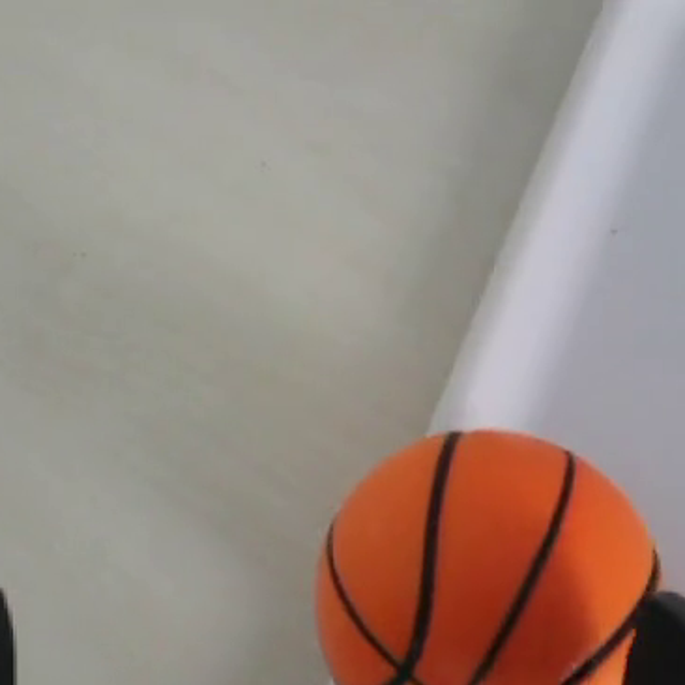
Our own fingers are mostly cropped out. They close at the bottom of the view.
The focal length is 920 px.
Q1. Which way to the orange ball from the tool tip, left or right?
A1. right

